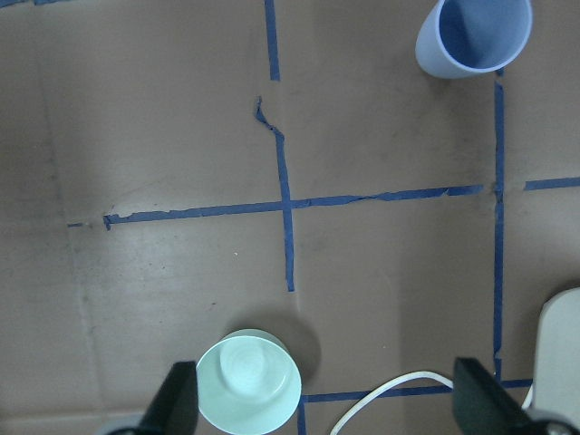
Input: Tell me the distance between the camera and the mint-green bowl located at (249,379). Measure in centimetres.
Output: 50
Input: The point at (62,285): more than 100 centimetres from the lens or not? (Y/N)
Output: N.
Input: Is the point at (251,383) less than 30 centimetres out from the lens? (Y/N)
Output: N.
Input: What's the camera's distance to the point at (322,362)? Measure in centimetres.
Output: 50
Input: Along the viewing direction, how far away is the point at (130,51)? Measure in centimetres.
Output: 44
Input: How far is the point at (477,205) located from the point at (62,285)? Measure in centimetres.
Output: 48
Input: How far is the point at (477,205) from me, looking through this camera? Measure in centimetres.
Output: 47
